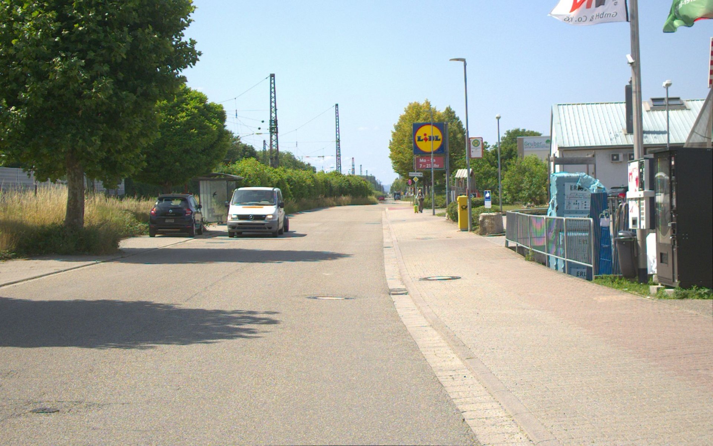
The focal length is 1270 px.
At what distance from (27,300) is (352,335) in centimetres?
661

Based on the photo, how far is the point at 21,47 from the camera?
104 feet

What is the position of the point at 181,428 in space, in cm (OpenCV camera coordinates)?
(-116, 140, 856)

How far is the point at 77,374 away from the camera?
11.2m

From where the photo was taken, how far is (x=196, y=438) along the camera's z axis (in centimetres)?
814

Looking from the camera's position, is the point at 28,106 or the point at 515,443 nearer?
the point at 515,443

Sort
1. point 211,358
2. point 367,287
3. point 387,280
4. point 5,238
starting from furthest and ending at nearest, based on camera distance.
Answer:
point 5,238
point 387,280
point 367,287
point 211,358

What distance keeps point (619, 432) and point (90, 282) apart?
16.6 metres

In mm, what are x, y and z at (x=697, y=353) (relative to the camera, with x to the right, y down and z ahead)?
(3133, 1226, 11620)

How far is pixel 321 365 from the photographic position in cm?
1175

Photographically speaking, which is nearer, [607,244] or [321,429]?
[321,429]

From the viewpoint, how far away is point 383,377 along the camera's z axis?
11.0 metres

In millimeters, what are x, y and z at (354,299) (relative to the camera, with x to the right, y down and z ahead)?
(12, 1258, 19947)

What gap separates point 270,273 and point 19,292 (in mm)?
6401

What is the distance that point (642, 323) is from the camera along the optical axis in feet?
46.7

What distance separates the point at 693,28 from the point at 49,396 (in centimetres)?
1163

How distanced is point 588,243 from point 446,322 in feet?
25.5

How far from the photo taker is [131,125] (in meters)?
33.2

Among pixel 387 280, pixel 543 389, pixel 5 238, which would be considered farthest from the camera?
pixel 5 238

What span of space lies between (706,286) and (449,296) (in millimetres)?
4231

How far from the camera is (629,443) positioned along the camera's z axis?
25.4ft

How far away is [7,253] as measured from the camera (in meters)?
30.3

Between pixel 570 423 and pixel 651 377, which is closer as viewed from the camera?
pixel 570 423
